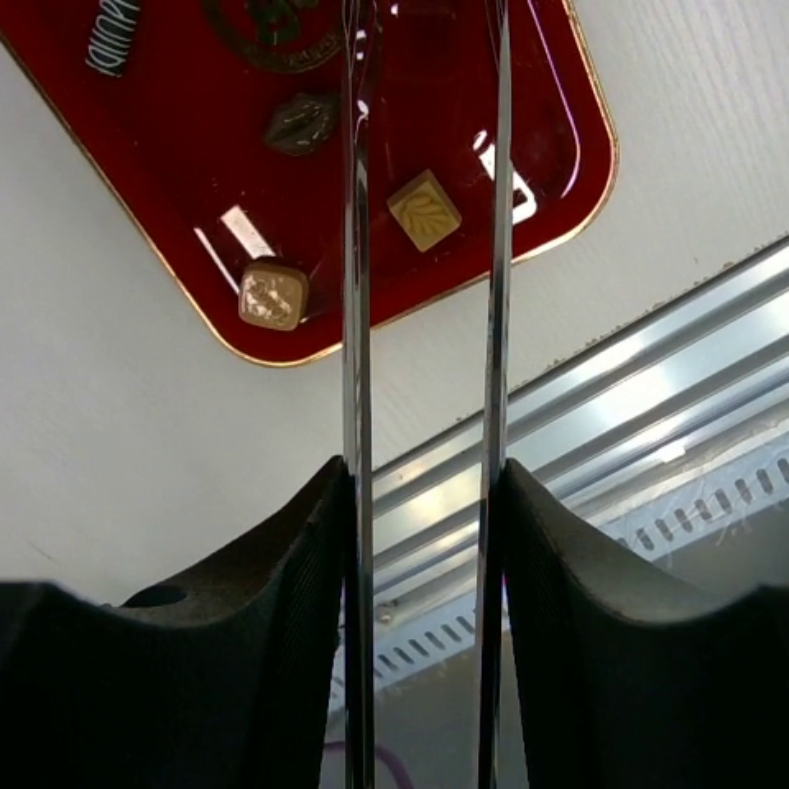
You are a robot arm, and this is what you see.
Lining my fingers up with the red tray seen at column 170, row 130 takes a sideways move of 9.3 cm to the left.
In the pointing direction, the distance still to close between the jaws and the gold square seen at column 423, row 209 is 12.0 cm.
Measured from the camera, the red tray is 23.4 cm away.
